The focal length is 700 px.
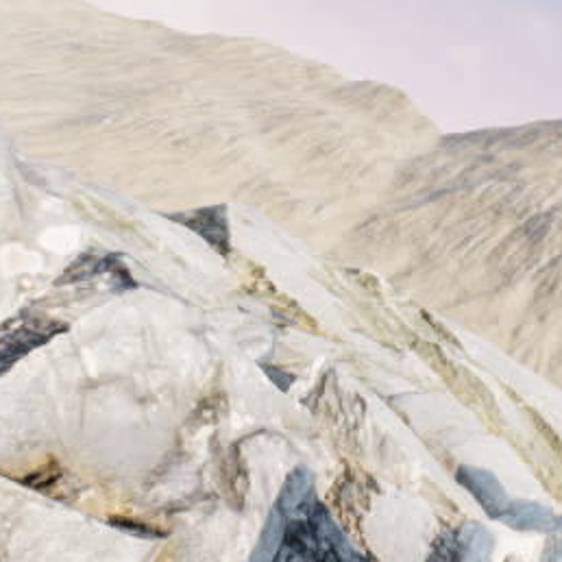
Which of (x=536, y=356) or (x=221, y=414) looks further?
(x=536, y=356)

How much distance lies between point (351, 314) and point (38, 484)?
13.3 meters

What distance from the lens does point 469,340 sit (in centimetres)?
2520

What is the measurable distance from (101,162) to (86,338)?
68603mm

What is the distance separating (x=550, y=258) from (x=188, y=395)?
60139mm

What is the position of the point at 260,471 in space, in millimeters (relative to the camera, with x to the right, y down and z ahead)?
(-176, 2984, 12832)

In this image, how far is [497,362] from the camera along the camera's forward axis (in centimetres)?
2485

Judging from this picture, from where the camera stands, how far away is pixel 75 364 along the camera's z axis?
39.1 feet

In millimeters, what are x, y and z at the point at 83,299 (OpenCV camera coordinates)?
(-3095, 159, 12828)

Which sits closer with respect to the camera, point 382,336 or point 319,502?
point 319,502

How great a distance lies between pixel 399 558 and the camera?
14.1m

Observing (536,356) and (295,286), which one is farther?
(536,356)

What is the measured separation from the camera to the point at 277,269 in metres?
23.4

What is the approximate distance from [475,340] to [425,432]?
8512 mm

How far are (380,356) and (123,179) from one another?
190 ft

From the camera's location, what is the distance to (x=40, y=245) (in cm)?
1211

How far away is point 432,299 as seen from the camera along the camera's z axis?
6213 cm

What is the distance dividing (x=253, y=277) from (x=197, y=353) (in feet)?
31.0

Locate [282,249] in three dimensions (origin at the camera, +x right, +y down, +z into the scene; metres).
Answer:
(0.17, -1.16, 24.48)

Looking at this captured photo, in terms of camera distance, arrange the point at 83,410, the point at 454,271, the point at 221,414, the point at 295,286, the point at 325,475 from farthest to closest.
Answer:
the point at 454,271 → the point at 295,286 → the point at 325,475 → the point at 221,414 → the point at 83,410

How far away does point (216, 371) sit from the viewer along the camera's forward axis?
1366 cm

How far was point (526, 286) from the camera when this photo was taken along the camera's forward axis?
63504mm

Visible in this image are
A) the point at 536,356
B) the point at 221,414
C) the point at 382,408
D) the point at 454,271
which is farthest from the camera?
the point at 454,271
